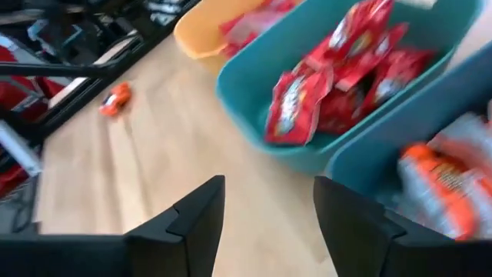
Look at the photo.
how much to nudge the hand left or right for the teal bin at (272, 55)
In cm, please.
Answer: It's 1.8 centimetres to the right.
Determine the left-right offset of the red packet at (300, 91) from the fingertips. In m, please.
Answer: Best guess: 0.040 metres to the right.
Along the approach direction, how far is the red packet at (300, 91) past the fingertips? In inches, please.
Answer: Approx. 5.7 inches.
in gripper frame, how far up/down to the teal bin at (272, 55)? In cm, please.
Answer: Move 4.7 centimetres up.
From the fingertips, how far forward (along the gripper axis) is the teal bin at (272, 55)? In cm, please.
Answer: Close to 20.5 centimetres.
